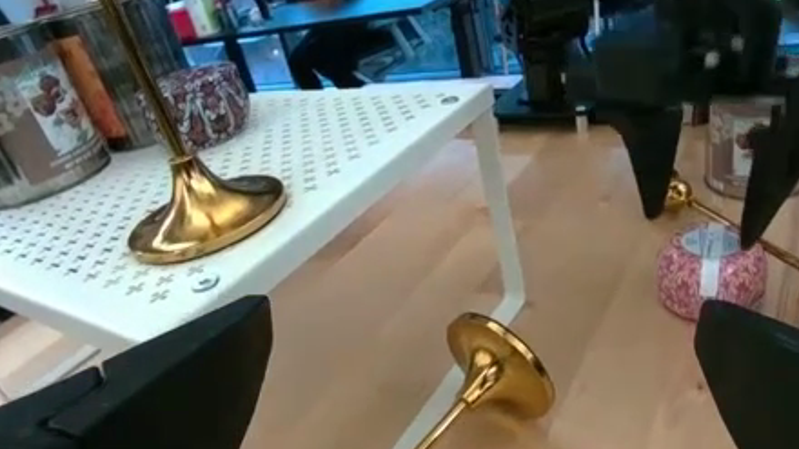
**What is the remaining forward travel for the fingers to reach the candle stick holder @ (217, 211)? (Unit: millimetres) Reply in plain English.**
Counting only the direction the gripper points, the candle stick holder @ (217, 211) is ahead of the jaw tips by 127 mm.

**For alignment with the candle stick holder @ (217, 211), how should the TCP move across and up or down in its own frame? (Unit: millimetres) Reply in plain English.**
The alignment correction needed for the candle stick holder @ (217, 211) in the gripper's frame is 95 mm to the left and 22 mm down.

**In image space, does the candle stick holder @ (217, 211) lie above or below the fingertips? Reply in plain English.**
In the frame, the candle stick holder @ (217, 211) is above the fingertips.

